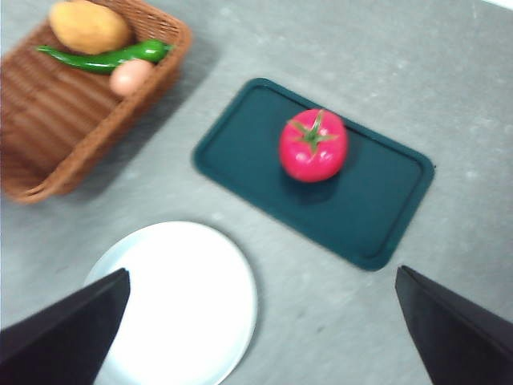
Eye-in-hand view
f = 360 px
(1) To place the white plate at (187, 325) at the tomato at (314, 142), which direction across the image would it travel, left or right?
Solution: Right
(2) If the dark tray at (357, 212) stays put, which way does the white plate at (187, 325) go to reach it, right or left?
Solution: Right
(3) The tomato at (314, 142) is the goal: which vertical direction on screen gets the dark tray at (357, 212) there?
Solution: Up
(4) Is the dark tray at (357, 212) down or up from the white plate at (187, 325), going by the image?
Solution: Up
